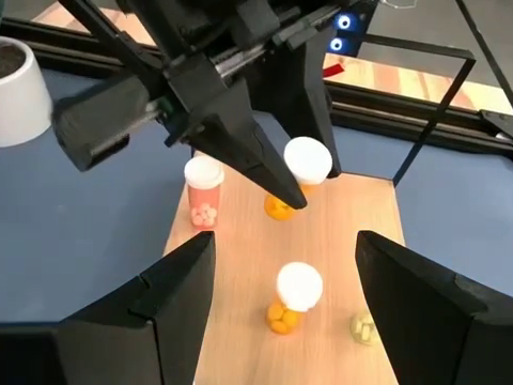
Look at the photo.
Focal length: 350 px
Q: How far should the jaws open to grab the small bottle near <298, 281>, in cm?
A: 2
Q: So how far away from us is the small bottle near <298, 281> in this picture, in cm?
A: 20
